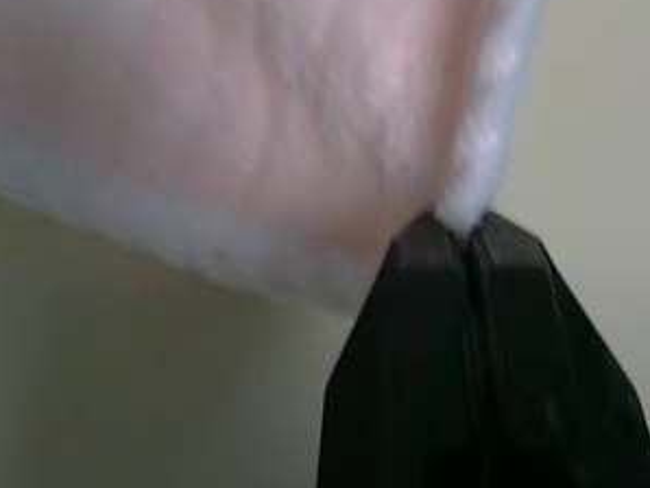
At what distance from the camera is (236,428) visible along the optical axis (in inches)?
7.62

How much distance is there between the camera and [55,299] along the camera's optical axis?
0.185 m

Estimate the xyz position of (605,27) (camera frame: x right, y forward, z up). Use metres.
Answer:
(0.064, 0.189, 0.049)

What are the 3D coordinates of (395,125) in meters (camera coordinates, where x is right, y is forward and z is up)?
(0.013, 0.161, 0.022)

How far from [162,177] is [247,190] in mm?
18

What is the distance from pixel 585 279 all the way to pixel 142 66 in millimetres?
109

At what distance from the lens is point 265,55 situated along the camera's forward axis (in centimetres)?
16.9

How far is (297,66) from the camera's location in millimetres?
167

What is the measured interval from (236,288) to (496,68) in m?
0.072

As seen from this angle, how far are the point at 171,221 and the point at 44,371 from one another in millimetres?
42

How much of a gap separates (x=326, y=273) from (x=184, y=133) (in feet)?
0.132

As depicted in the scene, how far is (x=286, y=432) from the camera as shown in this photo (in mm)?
195

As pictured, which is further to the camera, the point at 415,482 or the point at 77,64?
the point at 77,64

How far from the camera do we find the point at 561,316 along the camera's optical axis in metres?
0.108

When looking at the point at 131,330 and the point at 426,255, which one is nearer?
the point at 426,255

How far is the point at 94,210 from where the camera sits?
183mm

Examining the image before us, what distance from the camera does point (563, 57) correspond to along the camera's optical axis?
0.189m

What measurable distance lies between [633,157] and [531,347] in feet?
0.351

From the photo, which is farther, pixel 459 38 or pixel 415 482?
pixel 459 38

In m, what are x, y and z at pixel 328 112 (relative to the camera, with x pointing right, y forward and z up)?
(0.001, 0.166, 0.026)

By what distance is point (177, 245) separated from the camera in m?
0.180
